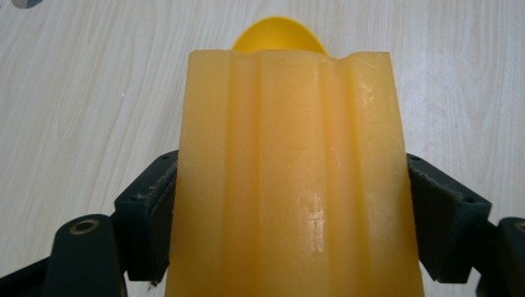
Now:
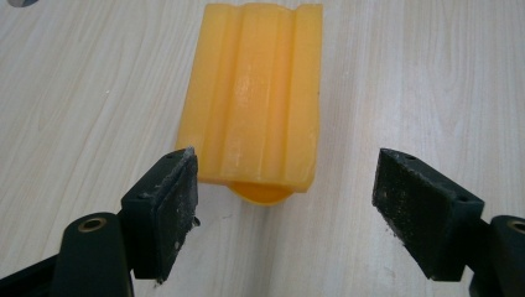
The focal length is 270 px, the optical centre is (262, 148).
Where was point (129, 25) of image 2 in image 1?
[138, 22]
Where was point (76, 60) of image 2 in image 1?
[87, 61]
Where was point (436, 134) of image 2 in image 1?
[464, 127]
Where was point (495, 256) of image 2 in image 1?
on the gripper
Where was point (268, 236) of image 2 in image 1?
hidden
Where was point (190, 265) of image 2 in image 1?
hidden
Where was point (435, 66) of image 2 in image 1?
[462, 53]
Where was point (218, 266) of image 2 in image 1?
hidden
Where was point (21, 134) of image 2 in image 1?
[42, 141]
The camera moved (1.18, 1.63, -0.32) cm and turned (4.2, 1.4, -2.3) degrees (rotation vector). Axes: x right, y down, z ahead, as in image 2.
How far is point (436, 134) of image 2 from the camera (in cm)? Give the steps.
Same point in image 1: (464, 127)
Lens distortion: small
With the camera's turn undone = (464, 127) rotated by (-4.2, -1.4, 2.3) degrees = (454, 155)
Parallax in y = 155 - 134 = 21 px
Pixels from centre = 155 - 148 = 7 px
Depth = (focal length * move down - pixels from centre * move ahead) / parallax = (270 * 1.63 - 7 * (-0.32)) / 21 = (440.1 - (-2.24)) / 21 = 442.34 / 21 = 21.1 cm
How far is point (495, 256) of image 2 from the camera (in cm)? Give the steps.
Same point in image 1: it moves with the camera, so can't triangulate
Depth by eye: about 6.0 cm
